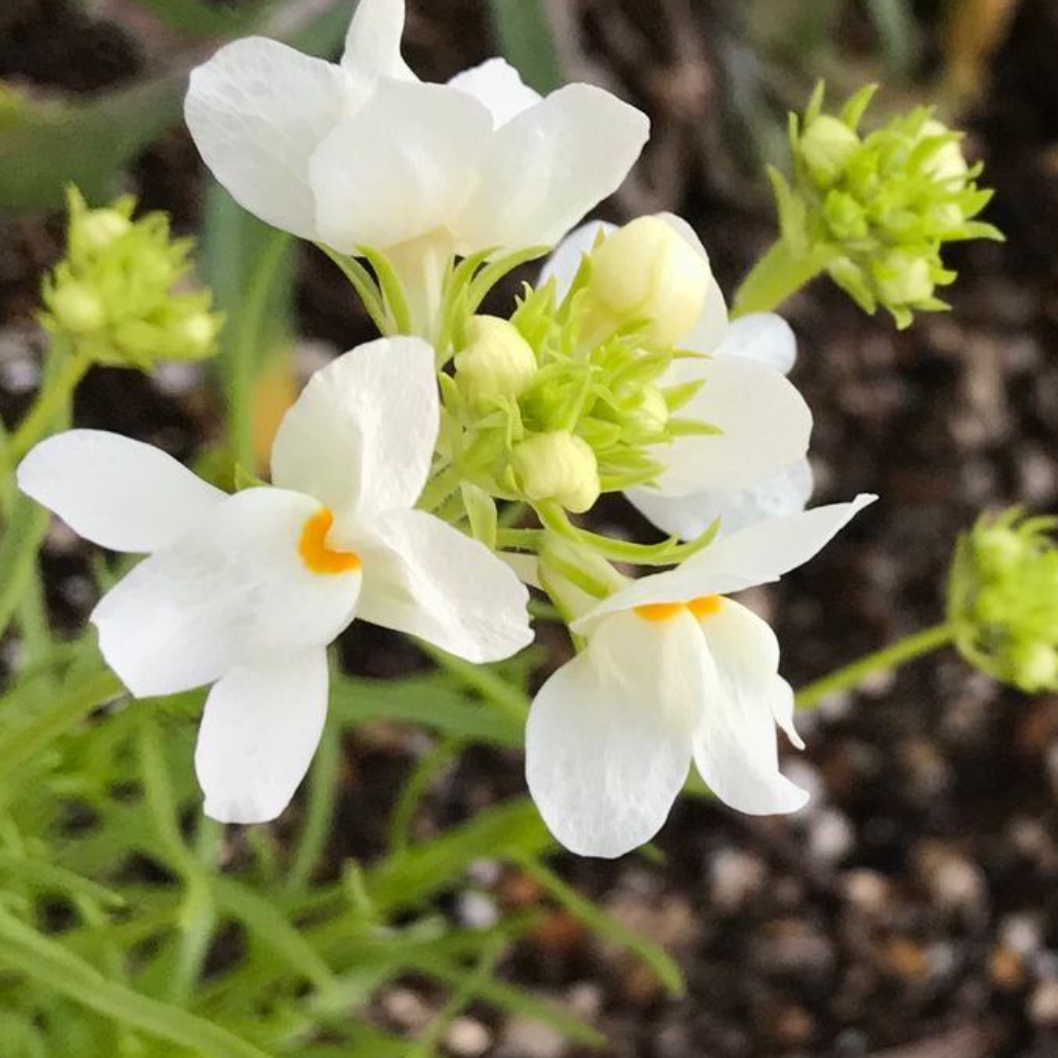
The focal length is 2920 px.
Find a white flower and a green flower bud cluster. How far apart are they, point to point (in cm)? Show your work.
White flower: at (280, 566), depth ≈ 11.0 cm
Green flower bud cluster: at (569, 385), depth ≈ 11.1 cm
Difference in the image plane ≈ 1.3 cm
Depth difference = 11.1 − 11.0 = 0.1 cm
Total distance = √(difference in the image plane² + depth difference²) = √(1.3² + 0.1²) = 1.3 cm
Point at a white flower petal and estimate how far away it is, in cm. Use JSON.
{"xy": [738, 560], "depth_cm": 11.1}
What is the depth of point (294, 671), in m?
0.112
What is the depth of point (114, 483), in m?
0.111
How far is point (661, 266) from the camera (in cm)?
11.3
